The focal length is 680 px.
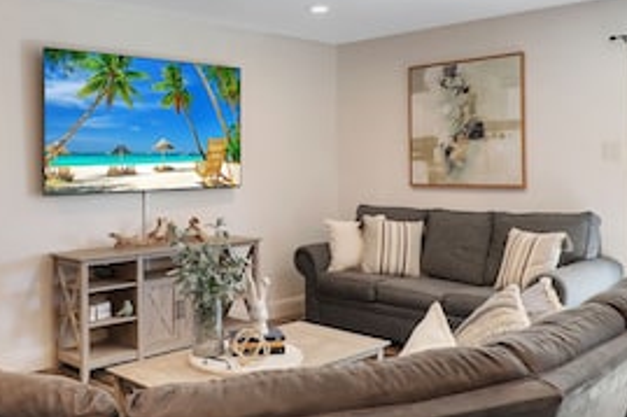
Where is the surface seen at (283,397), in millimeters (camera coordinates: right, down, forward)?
(-60, 330, 1224)

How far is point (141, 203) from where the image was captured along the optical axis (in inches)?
185

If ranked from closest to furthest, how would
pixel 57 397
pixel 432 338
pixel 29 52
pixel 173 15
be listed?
pixel 57 397
pixel 432 338
pixel 29 52
pixel 173 15

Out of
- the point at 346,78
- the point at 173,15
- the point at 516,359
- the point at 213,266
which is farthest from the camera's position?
the point at 346,78

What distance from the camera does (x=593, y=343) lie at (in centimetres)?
167

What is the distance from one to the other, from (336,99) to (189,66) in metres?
1.76

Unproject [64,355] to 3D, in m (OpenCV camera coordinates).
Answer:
(-1.57, 0.91, 4.15)

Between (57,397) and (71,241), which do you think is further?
(71,241)

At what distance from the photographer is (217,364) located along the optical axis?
2.99 meters

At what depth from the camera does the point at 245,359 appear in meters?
3.06

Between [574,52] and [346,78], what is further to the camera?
[346,78]

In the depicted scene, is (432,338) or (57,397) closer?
(57,397)

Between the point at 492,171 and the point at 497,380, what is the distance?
402 cm

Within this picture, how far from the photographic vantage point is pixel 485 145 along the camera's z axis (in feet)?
17.3

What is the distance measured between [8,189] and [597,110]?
152 inches

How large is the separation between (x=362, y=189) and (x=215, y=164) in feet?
5.09

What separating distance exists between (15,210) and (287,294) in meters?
2.51

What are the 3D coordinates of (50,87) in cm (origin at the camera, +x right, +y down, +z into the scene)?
(-165, -76, 404)

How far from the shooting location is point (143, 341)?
4.25 m

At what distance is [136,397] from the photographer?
3.86ft

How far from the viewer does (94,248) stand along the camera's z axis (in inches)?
172

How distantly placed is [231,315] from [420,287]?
1264 millimetres

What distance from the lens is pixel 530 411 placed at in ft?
4.41
